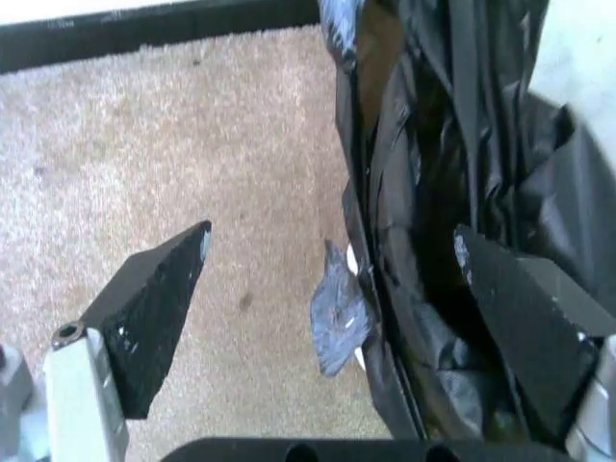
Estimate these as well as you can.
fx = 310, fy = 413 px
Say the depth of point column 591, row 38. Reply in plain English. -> The z-distance from the camera to point column 591, row 38 is 8.9 inches.
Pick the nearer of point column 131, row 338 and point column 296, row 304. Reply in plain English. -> Weighing point column 131, row 338 against point column 296, row 304 for camera distance, the nearer is point column 131, row 338.
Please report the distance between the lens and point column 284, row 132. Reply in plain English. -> Looking through the camera, point column 284, row 132 is about 18.0 inches away.
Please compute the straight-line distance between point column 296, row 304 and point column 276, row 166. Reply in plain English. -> Point column 296, row 304 and point column 276, row 166 are 5.9 inches apart.
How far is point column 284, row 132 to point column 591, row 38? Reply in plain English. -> From point column 284, row 132 to point column 591, row 38 it is 13.2 inches.
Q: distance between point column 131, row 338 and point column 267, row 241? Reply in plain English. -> The distance from point column 131, row 338 to point column 267, row 241 is 13.3 inches.
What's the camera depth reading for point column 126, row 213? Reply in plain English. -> The camera is separated from point column 126, row 213 by 16.3 inches.
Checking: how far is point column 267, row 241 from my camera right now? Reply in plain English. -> The distance from the camera to point column 267, row 241 is 16.5 inches.
